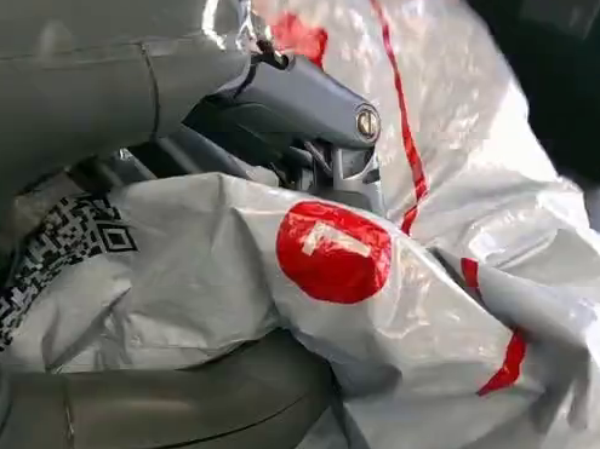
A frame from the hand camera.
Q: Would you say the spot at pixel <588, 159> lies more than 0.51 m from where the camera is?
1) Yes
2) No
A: 2
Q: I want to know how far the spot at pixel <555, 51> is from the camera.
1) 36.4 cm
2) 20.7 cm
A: 1
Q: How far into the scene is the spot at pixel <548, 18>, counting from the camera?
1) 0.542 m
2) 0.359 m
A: 2
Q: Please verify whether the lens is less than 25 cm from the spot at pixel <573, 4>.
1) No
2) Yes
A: 1
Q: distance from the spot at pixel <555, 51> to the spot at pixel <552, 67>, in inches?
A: 0.4 in
